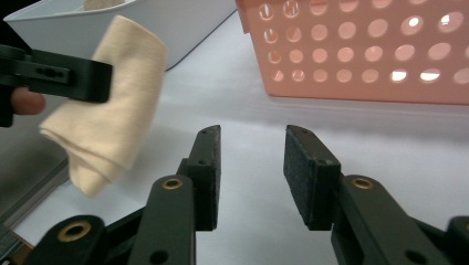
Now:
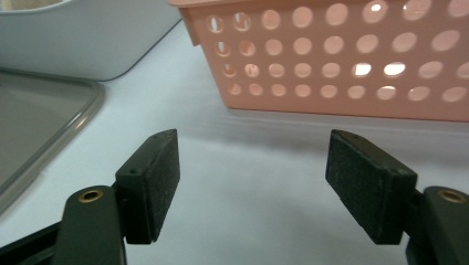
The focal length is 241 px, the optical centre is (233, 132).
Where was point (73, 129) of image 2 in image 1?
hidden
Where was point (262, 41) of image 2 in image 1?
[309, 27]
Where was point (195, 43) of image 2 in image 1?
[245, 31]
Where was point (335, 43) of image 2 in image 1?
[379, 26]
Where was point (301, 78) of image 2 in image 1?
[343, 63]
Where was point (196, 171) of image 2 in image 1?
[240, 148]
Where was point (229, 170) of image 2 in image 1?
[271, 147]
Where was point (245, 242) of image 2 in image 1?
[288, 207]
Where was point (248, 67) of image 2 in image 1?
[292, 53]
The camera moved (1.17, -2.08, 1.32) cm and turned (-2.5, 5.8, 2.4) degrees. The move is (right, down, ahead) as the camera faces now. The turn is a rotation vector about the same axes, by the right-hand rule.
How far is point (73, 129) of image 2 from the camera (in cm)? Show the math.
Same point in image 1: hidden, so can't triangulate
Depth by eye ≈ 20.2 cm
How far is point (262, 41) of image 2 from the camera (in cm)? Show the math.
Same point in image 1: (309, 27)
Lens distortion: small
Corrected for the turn = (309, 27) rotated by (2.5, -5.8, -2.4) degrees = (280, 15)
Parallax in y = 15 - 41 = -26 px
Pixels from centre = 15 - 132 = -117 px
Depth = (focal length * move down - pixels from centre * move ahead) / parallax = (241 * (-2.08) - (-117) * 1.32) / (-26) = (-501.28 - (-154.44)) / (-26) = -346.84 / (-26) = 13.3 cm
